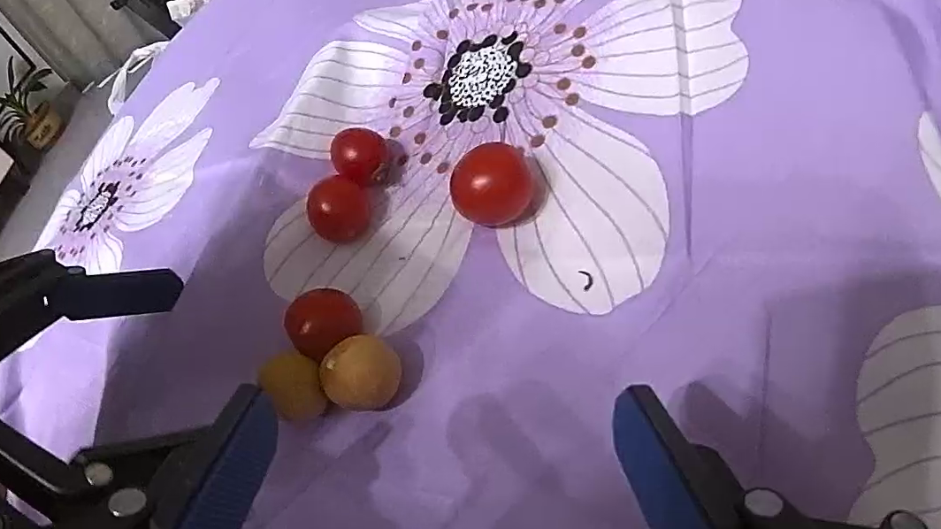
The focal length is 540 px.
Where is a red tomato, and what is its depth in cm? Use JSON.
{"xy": [490, 186], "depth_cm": 19.5}
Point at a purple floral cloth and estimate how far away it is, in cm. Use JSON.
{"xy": [745, 65], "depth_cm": 18.1}
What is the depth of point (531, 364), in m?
0.170
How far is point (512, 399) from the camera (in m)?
0.165
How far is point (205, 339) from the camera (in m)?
0.214
